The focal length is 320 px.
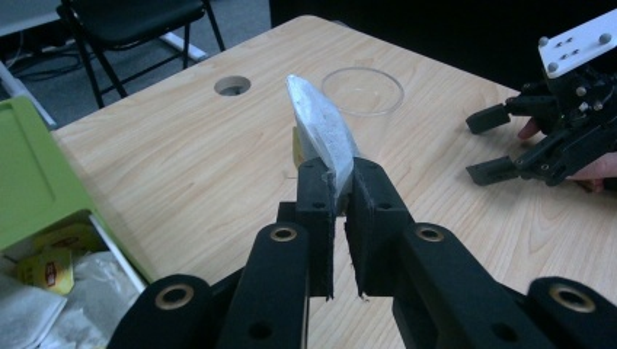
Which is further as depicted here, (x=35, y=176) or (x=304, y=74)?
(x=304, y=74)

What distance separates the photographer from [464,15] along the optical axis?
0.835 m

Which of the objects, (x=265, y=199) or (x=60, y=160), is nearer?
(x=60, y=160)

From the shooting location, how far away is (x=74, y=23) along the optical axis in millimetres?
910

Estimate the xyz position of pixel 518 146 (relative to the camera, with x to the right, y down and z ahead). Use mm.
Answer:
(239, -33, 357)

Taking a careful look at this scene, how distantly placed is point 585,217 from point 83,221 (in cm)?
41.3

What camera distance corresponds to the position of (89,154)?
13.69 inches

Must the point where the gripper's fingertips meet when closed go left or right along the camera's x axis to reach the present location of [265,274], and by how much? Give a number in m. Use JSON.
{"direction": "left", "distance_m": 0.018}

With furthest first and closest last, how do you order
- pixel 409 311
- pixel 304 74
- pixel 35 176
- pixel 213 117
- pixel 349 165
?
pixel 304 74 → pixel 213 117 → pixel 35 176 → pixel 349 165 → pixel 409 311

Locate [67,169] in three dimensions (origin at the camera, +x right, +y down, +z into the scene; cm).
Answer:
(-12.0, -0.3, 15.6)

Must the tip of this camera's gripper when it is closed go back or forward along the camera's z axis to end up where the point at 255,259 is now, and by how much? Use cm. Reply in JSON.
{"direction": "back", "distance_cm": 4.9}

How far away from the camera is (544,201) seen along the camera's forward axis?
305 mm

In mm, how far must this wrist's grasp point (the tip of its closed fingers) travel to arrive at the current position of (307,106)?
35

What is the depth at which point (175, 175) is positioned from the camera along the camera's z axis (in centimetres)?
32.7

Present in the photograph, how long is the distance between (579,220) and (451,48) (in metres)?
0.764

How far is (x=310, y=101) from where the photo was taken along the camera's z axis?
12.1 cm

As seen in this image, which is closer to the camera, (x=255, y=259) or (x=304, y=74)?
(x=255, y=259)

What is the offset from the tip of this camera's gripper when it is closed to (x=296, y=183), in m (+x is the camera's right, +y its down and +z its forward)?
(-0.022, 0.002, 0.206)

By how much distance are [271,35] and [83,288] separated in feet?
1.525

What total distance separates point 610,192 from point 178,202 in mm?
424

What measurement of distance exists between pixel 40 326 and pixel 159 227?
4.83 inches

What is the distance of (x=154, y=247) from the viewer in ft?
0.892

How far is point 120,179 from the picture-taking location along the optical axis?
32.3 cm

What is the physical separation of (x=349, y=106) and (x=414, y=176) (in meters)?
0.098

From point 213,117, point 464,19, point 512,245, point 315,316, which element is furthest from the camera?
point 464,19

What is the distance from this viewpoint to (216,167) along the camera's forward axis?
0.333 meters

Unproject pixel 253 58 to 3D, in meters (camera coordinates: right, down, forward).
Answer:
(-0.084, -0.177, 0.482)
